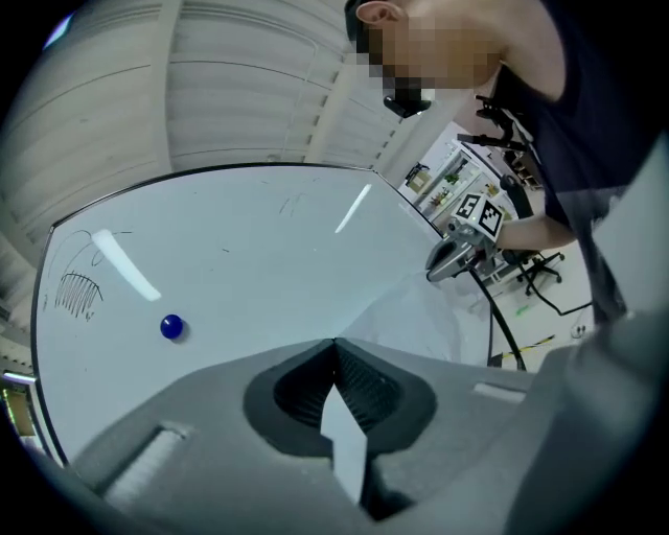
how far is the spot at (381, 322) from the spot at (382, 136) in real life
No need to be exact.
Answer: 102 inches
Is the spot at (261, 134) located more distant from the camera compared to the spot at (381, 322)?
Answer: yes
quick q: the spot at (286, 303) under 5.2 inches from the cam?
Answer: no
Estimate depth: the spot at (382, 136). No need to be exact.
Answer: 72 inches
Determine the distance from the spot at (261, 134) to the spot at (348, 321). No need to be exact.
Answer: 62 inches
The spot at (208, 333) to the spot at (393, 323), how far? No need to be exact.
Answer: 10 inches
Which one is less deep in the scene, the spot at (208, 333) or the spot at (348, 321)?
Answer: the spot at (208, 333)
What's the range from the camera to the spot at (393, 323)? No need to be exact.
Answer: 10 inches
